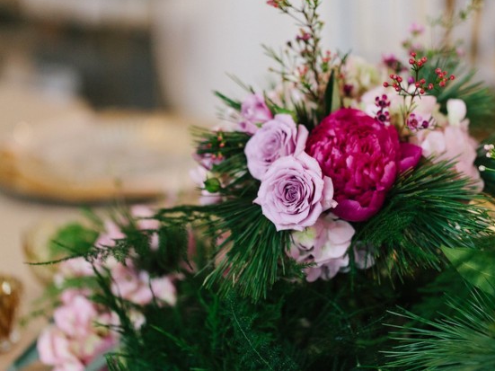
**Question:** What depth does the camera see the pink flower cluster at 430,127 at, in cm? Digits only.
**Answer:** 75.0

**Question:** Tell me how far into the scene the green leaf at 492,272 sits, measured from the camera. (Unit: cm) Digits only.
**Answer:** 66.7

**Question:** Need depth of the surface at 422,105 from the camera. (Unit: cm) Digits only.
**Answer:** 75.1

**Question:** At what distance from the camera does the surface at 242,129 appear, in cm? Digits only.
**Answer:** 75.9

